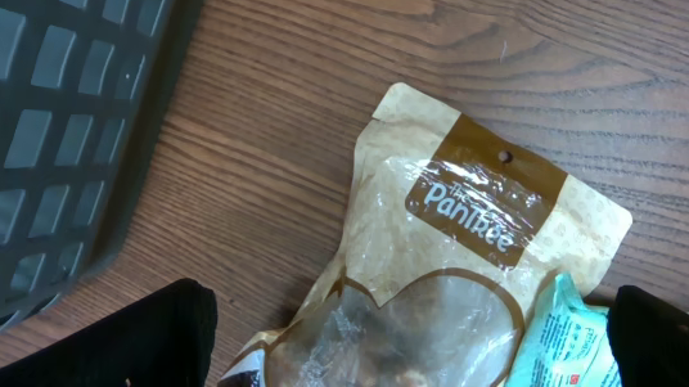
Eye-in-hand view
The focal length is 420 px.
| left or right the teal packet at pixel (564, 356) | Right. |
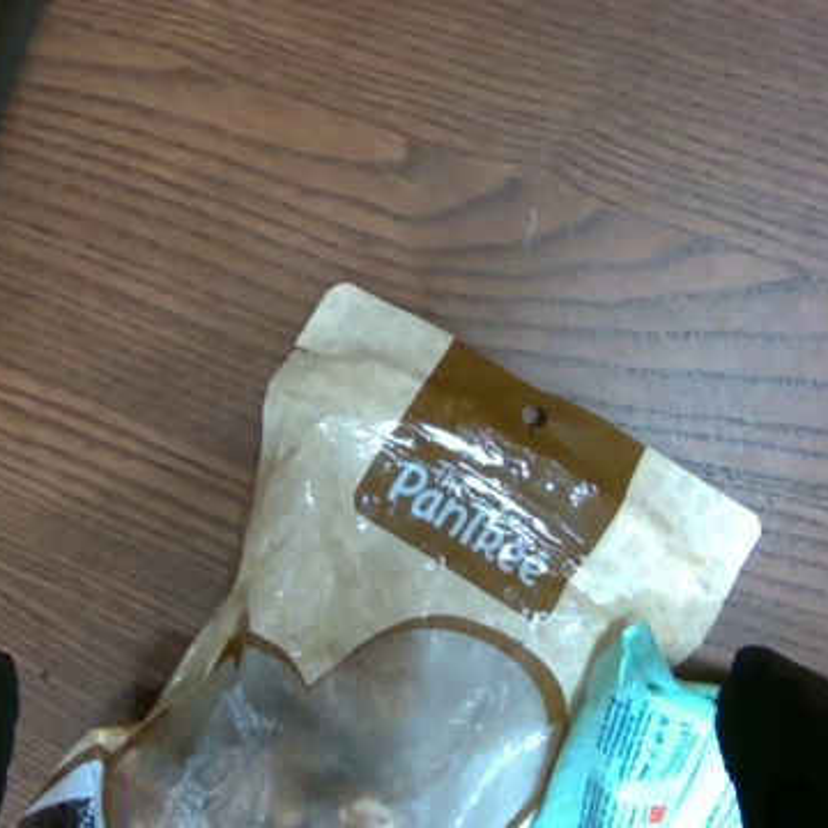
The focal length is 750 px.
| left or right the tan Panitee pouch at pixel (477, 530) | Right. |
